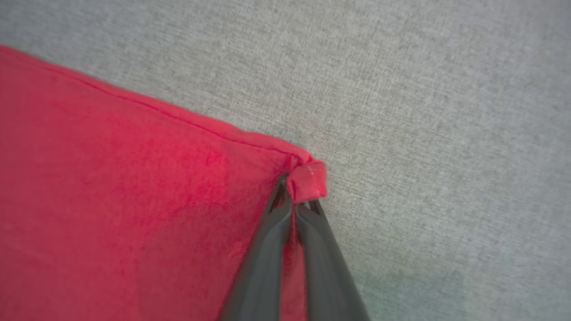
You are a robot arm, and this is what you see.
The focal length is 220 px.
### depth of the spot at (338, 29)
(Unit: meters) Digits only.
0.095

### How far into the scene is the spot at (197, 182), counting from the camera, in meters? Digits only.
0.091

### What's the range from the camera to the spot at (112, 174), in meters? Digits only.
0.090

